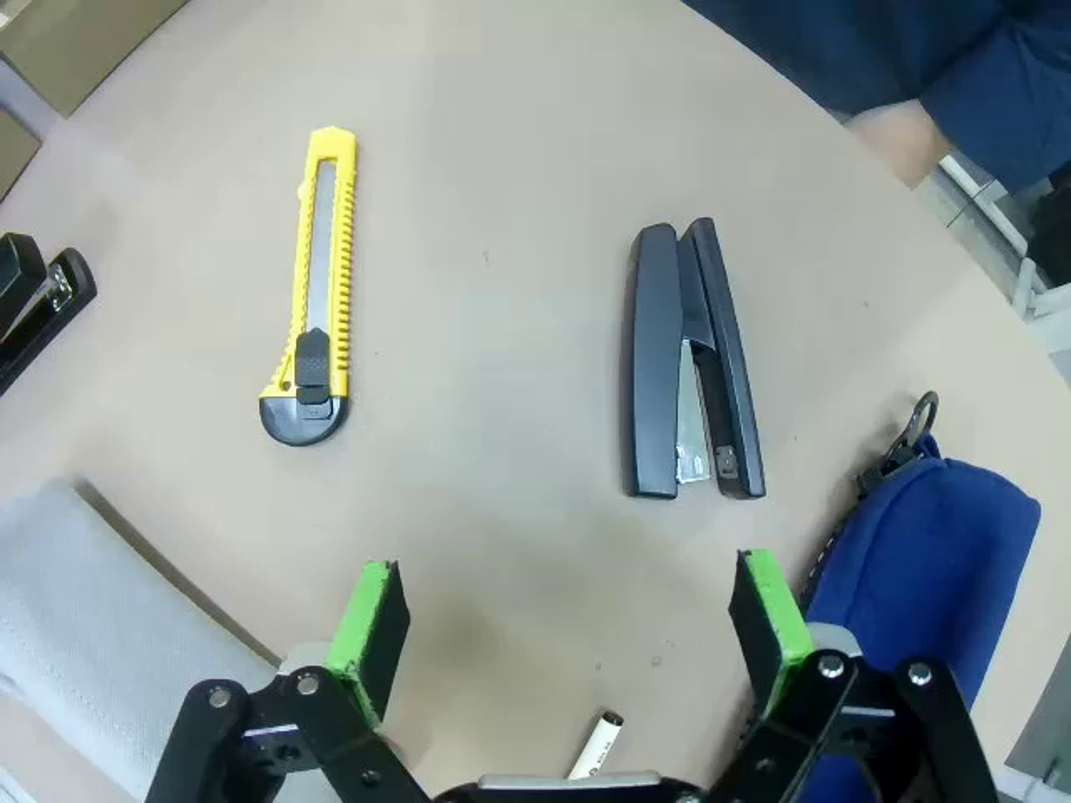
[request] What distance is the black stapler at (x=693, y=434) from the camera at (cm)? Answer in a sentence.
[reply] From the viewpoint of this photo, the black stapler at (x=693, y=434) is 24.0 cm away.
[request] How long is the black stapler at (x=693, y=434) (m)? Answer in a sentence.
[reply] In the real world, the longest dimension of the black stapler at (x=693, y=434) is about 0.103 m.
